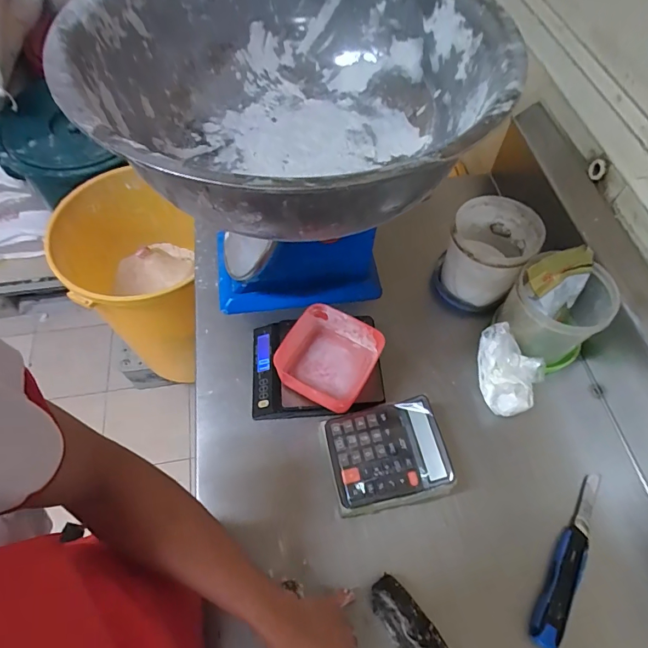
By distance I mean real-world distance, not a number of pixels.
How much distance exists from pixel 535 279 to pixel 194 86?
0.536 m

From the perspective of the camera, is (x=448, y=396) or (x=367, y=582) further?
(x=448, y=396)

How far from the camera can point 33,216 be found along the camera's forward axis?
1490 millimetres

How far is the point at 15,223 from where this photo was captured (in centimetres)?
151.8

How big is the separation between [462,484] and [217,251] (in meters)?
0.580

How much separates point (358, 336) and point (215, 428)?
0.853 feet

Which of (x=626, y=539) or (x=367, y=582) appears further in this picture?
(x=626, y=539)

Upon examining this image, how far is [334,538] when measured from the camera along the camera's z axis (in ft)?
1.793

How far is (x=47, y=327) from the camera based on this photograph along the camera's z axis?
1.710 meters

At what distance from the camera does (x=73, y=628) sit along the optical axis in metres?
0.262

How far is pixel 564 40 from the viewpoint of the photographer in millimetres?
802

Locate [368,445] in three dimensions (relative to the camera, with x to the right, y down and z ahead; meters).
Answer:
(0.060, 0.168, 0.560)

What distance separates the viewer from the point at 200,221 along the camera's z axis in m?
0.821

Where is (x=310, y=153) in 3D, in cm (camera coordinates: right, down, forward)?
(-1.6, -20.7, 52.4)

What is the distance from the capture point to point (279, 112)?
573 millimetres

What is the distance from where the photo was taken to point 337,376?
621mm

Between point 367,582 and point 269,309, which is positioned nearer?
point 367,582

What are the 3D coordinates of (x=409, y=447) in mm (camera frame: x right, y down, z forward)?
(116, 168, 554)

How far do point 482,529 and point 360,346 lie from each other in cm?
30.5

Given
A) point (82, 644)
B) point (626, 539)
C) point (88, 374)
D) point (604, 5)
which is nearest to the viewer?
point (82, 644)

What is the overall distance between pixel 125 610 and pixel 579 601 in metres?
0.644

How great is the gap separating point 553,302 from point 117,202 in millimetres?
1078

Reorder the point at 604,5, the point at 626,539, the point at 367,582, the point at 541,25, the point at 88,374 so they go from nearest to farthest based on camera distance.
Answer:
the point at 367,582 < the point at 626,539 < the point at 604,5 < the point at 541,25 < the point at 88,374
